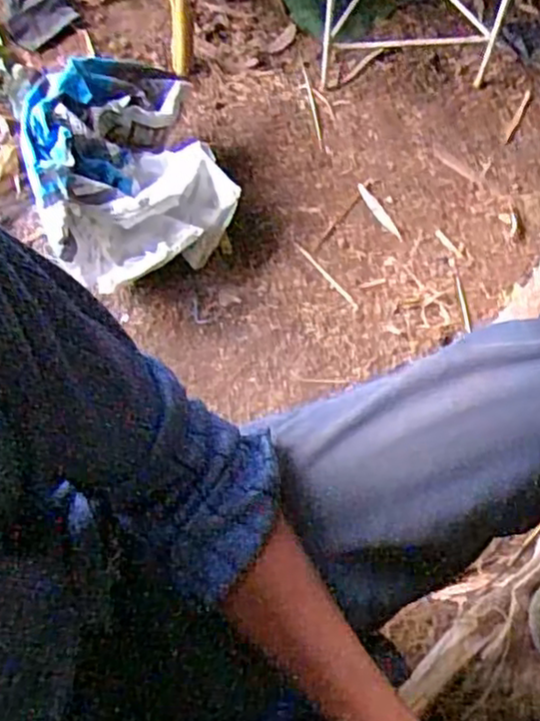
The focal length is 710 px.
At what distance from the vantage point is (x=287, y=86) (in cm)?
111.6

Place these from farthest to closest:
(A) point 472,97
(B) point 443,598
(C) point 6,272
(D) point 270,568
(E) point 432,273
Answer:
(A) point 472,97 → (E) point 432,273 → (B) point 443,598 → (D) point 270,568 → (C) point 6,272

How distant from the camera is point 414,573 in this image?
491 millimetres

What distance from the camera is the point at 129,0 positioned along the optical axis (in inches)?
47.88

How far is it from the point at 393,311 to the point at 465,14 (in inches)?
21.48

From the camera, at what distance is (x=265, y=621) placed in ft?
1.506

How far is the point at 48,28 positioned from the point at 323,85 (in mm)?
478

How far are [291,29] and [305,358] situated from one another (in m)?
0.612

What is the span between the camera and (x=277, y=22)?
1192 millimetres

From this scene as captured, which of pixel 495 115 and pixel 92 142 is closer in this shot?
pixel 92 142

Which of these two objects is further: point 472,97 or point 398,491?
point 472,97

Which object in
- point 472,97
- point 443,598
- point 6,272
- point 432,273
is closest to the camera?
point 6,272

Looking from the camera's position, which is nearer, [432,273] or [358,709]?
[358,709]

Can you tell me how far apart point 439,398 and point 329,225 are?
1.935ft

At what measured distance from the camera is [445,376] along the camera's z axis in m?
0.474

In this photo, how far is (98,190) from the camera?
85.5cm

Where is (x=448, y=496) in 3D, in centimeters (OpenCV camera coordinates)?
(11.6, 8.8, 46.2)

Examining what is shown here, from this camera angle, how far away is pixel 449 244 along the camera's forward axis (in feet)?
3.231

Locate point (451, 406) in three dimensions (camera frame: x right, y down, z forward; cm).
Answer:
(11.9, 3.0, 46.2)

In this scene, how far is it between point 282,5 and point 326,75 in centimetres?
17.4

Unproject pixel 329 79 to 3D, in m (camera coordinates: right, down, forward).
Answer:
(0.096, -0.452, 1.116)

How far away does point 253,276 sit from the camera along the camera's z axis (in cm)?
98.6

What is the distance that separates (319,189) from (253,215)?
0.107 m
